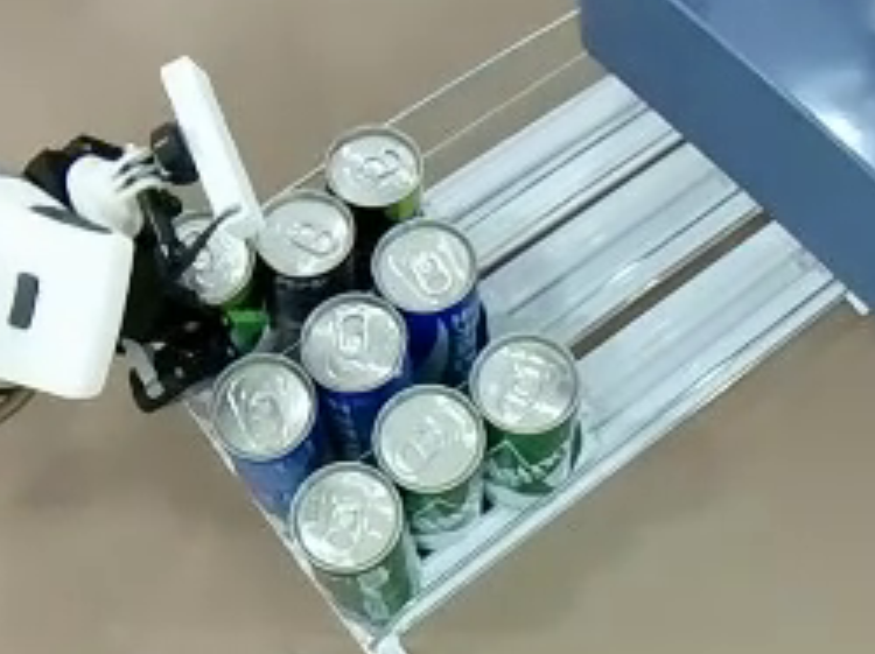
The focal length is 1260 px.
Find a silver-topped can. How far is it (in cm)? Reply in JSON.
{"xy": [432, 428], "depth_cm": 57.8}
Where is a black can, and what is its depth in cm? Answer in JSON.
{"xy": [309, 243], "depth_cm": 62.5}
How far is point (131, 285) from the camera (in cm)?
49.9
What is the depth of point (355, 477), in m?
0.57
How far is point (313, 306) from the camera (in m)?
0.65
